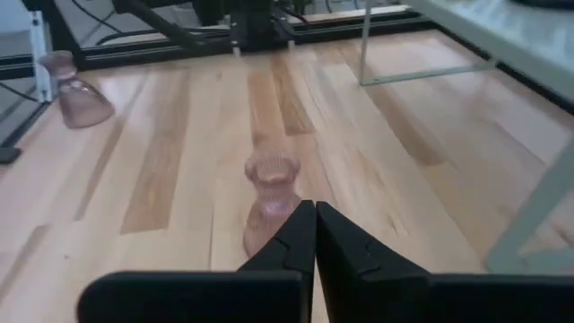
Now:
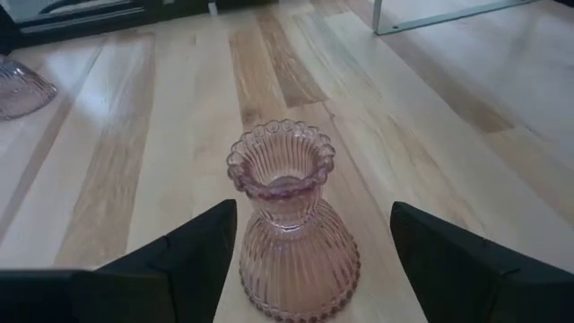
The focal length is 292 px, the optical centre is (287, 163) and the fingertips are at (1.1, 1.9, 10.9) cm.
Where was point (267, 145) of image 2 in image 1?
[266, 160]
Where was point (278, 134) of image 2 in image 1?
[273, 155]
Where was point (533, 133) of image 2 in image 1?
[455, 168]
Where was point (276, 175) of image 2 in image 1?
[271, 176]
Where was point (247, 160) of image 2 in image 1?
[255, 166]
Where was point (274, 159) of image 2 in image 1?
[270, 167]
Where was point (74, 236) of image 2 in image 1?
[134, 211]
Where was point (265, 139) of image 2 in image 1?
[266, 157]
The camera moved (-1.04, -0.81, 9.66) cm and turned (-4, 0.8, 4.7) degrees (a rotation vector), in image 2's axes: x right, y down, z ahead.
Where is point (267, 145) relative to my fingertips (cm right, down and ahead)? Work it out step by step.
Same point in image 1: (266, 160)
Lens distortion: small
With the camera's turn undone = (266, 160) rotated by (4, -0.8, -4.7) degrees = (261, 141)
Shift in x = 261 - 267 = -6 px, too small to triangulate
Depth by eye ≈ 11.8 cm
Right of the camera = (x - centre x) · depth / focal length = (267 - 287) · 11.8 / 292 = -0.8 cm
Down from the camera = (y - centre y) · depth / focal length = (145 - 163) · 11.8 / 292 = -0.7 cm
From the fingertips = (right, down, depth) - fingertips = (-0.8, -0.7, 11.8) - (1.1, 1.9, 10.9) = (-1.9, -2.6, 0.9) cm
Between the fingers? no
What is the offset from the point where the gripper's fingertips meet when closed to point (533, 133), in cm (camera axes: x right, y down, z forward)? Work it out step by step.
Same point in image 1: (455, 168)
Lens distortion: small
With the camera's turn undone = (455, 168) rotated by (4, -0.8, -4.7) degrees = (449, 134)
Shift in x = 449 - 533 = -84 px
Pixels from centre = 449 - 287 = 162 px
Depth = (focal length · move right - pixels from centre · move ahead) / shift = (292 · (-1.04) - 162 · 9.66) / (-84) = (-303.68 - 1564.92) / (-84) = -1868.6 / (-84) = 22.2 cm
Right of the camera ≈ 18.9 cm
Down from the camera ≈ -2.3 cm
From the fingertips = (right, down, depth) - fingertips = (18.9, -2.3, 22.2) - (1.1, 1.9, 10.9) = (17.8, -4.2, 11.3) cm
Between the fingers? no
